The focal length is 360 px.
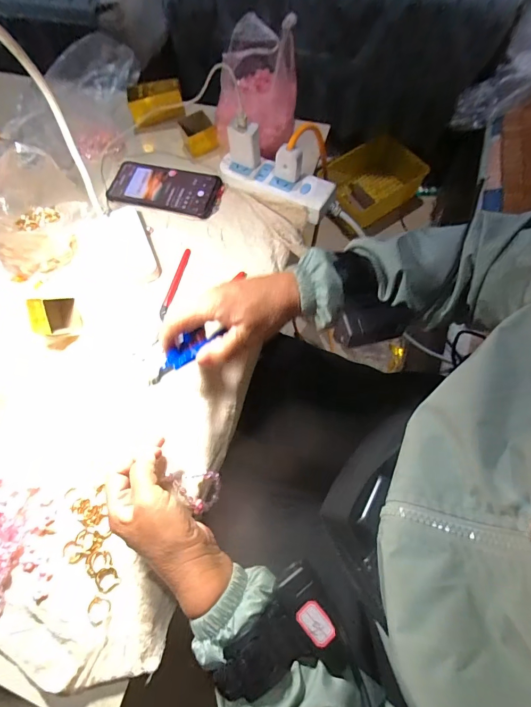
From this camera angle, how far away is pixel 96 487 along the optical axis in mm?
379

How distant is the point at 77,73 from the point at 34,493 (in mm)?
664

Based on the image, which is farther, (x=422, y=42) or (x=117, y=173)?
(x=422, y=42)

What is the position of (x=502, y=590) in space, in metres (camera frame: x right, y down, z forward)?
(0.119, 0.123, 0.193)

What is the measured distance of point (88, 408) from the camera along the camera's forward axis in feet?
1.38

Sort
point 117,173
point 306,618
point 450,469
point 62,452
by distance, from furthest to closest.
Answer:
point 117,173
point 62,452
point 306,618
point 450,469

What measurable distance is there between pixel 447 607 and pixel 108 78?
0.81 m

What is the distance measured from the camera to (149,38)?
1.04 meters

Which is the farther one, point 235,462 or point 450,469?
point 235,462

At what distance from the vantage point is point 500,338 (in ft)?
0.79

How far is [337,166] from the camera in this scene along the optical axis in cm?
119.0

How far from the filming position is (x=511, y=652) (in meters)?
0.18

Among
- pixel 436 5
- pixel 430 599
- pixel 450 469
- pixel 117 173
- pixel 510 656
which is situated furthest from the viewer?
pixel 436 5

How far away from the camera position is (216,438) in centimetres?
40.2

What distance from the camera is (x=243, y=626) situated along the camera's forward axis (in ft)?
0.84

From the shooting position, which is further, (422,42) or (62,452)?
(422,42)

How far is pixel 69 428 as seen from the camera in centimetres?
41.0

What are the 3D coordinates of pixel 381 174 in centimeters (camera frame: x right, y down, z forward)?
(36.9, -58.4, 123.8)

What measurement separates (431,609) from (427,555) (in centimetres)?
2.7

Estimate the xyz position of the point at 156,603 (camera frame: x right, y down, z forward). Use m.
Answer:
(-0.111, 0.249, 0.343)

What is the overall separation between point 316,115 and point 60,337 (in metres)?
1.05

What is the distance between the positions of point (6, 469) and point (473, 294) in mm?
523

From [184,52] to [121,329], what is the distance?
3.491 feet
